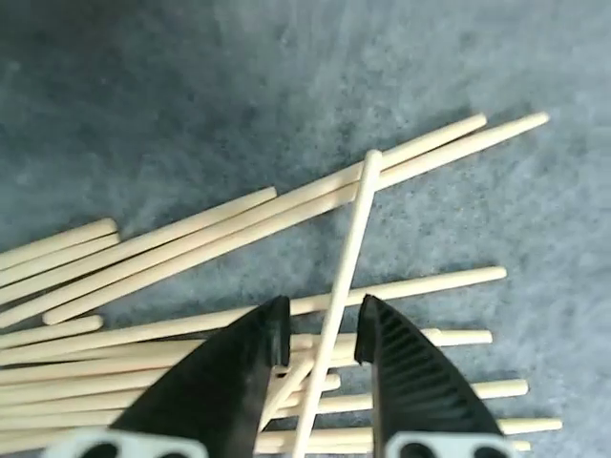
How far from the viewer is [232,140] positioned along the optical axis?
6.14 inches

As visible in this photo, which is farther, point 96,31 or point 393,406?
point 96,31

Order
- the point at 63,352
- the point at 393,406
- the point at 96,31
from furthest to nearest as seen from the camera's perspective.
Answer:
the point at 63,352 → the point at 96,31 → the point at 393,406

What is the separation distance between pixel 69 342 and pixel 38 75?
10.0cm

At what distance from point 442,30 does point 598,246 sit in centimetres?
9.9

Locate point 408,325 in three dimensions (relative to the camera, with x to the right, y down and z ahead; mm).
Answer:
(25, 26, 116)

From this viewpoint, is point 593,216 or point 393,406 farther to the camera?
point 593,216

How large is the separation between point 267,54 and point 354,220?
66 millimetres

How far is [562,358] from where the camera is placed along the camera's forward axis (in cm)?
17.3

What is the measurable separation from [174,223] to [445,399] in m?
0.112

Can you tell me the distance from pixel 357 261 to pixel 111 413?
11.5cm

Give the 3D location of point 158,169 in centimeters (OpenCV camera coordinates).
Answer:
(-5.8, -2.2, 15.8)

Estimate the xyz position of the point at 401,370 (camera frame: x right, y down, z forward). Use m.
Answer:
(0.019, 0.032, 0.096)

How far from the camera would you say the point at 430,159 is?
15.4cm

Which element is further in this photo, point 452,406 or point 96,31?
point 96,31

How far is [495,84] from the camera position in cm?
15.2

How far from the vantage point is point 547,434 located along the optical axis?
7.09 inches

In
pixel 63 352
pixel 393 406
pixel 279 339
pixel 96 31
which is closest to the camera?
pixel 393 406

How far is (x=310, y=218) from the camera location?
0.161m

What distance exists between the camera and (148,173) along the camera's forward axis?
0.520 feet

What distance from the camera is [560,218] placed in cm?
16.1

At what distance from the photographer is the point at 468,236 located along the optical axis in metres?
0.162

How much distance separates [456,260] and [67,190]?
148mm
